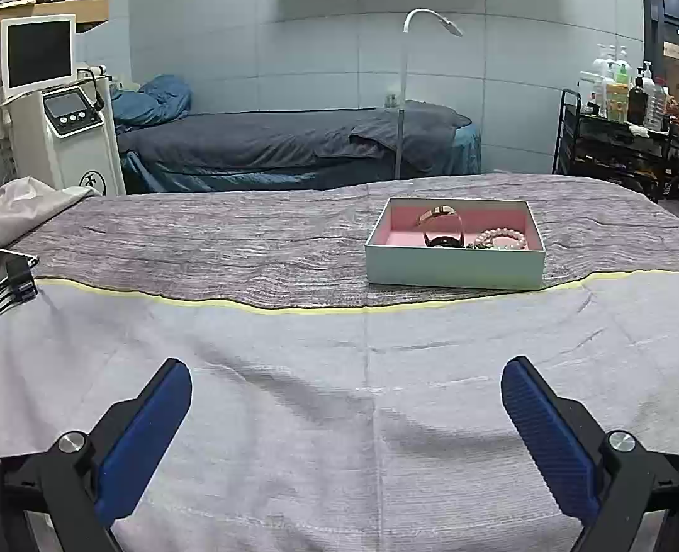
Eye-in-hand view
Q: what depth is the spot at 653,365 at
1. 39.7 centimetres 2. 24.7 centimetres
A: 2
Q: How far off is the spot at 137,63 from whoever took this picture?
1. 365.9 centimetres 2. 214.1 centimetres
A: 2
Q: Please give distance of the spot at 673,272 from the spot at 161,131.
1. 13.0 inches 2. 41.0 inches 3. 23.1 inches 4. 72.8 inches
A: 4
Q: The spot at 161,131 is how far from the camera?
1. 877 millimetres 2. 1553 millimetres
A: 2
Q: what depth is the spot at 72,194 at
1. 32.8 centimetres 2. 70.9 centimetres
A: 2
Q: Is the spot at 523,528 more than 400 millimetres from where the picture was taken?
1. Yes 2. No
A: 2
